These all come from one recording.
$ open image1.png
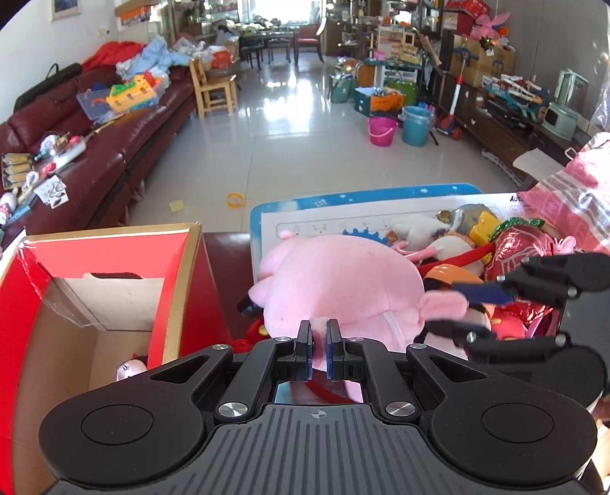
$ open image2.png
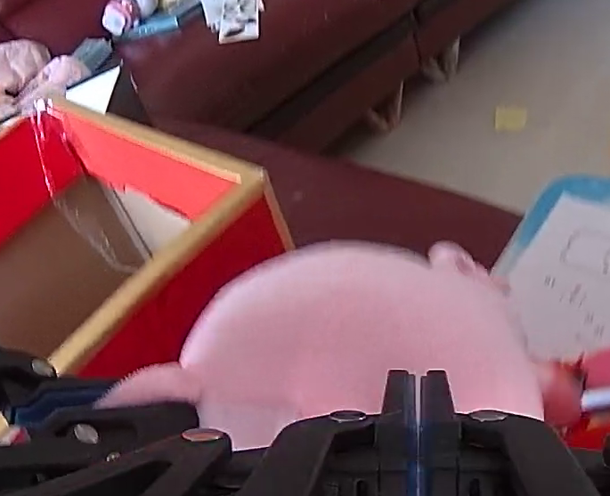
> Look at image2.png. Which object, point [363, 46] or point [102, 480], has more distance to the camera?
point [363, 46]
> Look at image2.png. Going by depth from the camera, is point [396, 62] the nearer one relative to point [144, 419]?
nope
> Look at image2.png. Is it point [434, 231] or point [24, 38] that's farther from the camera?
point [24, 38]
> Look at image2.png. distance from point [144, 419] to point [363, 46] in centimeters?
135.5 centimeters
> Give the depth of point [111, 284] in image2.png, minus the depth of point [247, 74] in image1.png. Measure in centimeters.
-285.6 centimeters
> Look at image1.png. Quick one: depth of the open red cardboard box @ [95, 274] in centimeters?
27.5 centimeters
